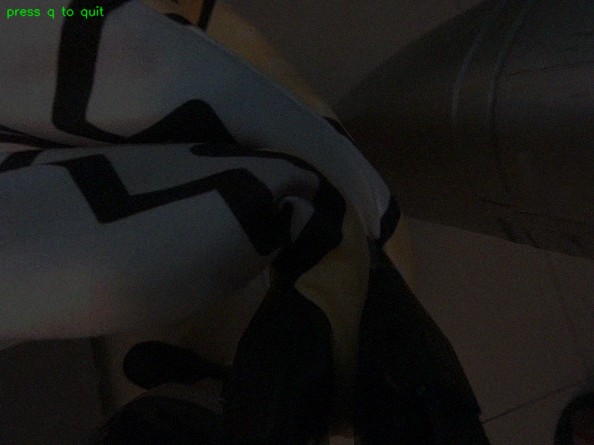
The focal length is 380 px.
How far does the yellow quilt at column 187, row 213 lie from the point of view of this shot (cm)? 6.1 cm
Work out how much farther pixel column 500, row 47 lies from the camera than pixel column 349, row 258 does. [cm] 6.4 cm
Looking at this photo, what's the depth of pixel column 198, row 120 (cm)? 7.5 cm
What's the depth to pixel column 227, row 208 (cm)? 6.3 cm
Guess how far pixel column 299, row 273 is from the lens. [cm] 6.8 cm
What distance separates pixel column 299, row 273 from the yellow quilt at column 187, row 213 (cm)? 2.2 cm
